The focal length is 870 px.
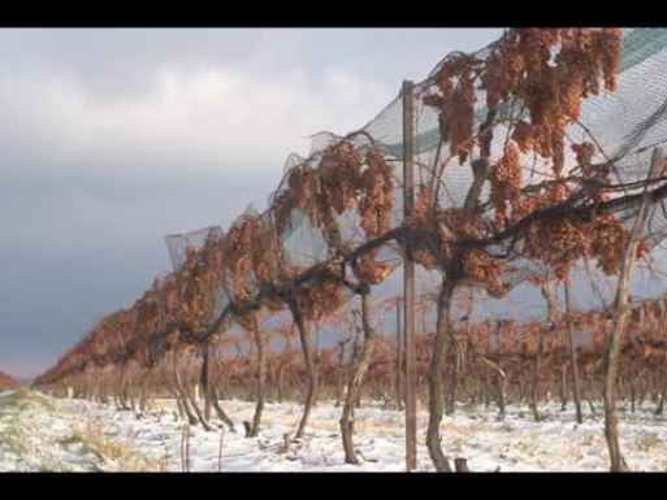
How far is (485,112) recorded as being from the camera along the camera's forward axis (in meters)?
7.71

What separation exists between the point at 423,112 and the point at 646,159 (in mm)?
2179

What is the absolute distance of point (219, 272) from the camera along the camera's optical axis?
1530cm

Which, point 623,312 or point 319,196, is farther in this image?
point 319,196

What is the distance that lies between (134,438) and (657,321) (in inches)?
646

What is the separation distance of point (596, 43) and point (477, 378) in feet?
110

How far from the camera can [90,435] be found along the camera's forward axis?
12.7 m

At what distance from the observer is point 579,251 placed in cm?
705

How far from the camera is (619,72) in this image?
21.9ft

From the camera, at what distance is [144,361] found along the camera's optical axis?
2267 cm

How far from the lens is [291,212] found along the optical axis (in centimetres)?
1150

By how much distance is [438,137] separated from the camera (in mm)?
8070

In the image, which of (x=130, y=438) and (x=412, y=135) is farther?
(x=130, y=438)

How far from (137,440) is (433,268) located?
773 cm

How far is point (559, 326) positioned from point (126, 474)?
2261 cm

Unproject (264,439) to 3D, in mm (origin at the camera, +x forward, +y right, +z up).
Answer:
(13744, -1086, -2992)

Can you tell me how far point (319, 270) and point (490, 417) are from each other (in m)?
14.2

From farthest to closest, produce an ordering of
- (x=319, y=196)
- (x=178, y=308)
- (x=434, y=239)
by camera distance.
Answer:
(x=178, y=308) > (x=319, y=196) > (x=434, y=239)

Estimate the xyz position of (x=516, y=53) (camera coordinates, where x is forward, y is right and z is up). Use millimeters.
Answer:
(6910, 1456, 1560)

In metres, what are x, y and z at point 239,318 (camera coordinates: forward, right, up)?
(15.12, -1.62, -1.19)

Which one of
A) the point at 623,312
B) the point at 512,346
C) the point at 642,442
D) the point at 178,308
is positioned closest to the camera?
the point at 623,312

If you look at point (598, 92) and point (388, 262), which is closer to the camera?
point (598, 92)

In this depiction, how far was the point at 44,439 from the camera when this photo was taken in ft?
39.9
